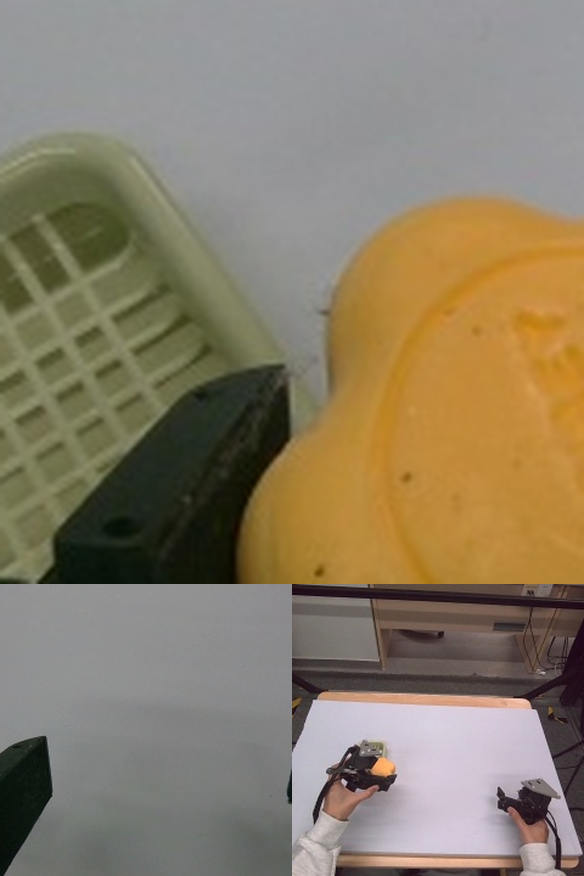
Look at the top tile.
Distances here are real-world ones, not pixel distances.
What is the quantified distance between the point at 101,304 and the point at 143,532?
0.454 feet

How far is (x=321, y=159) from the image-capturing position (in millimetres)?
233

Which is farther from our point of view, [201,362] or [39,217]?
[39,217]

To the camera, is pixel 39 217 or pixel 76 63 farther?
pixel 76 63

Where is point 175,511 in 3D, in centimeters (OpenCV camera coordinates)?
(-0.9, 1.7, 7.2)

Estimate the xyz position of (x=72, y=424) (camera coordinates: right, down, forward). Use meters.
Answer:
(-0.042, 0.027, 0.190)

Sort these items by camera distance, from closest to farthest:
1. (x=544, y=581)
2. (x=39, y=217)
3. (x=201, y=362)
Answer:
(x=544, y=581)
(x=201, y=362)
(x=39, y=217)

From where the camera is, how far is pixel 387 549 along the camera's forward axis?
65 mm

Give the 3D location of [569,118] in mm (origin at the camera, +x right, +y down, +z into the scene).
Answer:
(71, -45, 226)

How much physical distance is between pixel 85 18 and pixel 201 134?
5.5 cm

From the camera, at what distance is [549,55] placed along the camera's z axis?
0.777 ft

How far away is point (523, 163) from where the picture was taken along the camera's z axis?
0.221 metres

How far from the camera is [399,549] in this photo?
6.5 cm

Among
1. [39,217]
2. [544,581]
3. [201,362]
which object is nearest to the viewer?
[544,581]

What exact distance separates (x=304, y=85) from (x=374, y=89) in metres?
0.019

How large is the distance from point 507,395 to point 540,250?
1.4cm

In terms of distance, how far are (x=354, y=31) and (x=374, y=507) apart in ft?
0.675

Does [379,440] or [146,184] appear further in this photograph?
[146,184]

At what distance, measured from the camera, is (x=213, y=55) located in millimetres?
257

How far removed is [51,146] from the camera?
0.208 meters

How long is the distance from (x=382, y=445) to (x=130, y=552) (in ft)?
0.065

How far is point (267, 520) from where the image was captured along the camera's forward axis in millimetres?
72

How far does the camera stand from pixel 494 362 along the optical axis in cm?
6.9
